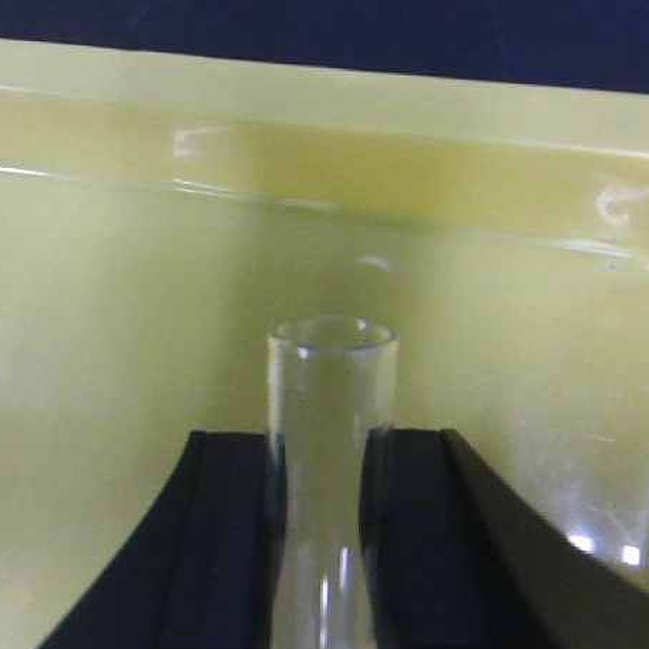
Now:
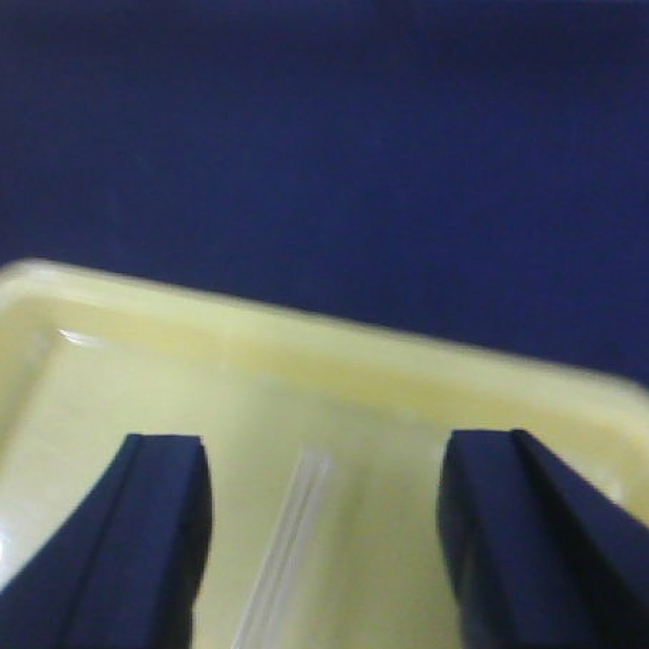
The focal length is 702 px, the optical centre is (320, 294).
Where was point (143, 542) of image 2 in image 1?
on the gripper
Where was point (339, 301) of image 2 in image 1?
[206, 29]
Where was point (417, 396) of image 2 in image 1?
[345, 172]
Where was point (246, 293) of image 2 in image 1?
[53, 36]
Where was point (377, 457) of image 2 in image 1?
[289, 283]
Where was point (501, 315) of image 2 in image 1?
[480, 19]
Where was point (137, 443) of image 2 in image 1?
on the gripper
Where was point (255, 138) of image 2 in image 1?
out of view
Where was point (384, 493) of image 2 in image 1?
[305, 338]
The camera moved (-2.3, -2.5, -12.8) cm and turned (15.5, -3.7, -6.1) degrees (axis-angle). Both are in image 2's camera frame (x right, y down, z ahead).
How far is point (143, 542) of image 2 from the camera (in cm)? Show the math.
In image 1: it moves with the camera, so can't triangulate
Estimated depth ≈ 8.2 cm
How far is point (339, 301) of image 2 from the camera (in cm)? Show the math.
In image 1: (206, 29)
Lens distortion: small
Without the rotation = (206, 29) rotated by (-15.5, 3.7, 6.1) degrees = (275, 224)
Shift in y = 224 − 301 = -77 px
Pixels from centre = 224 − 294 = -70 px
Depth = (focal length × move down − pixels from centre × move ahead) / shift = (702 × (-2.5) − (-70) × (-12.8)) / (-77) = (-1755 − 896) / (-77) = -2651 / (-77) = 34.4 cm
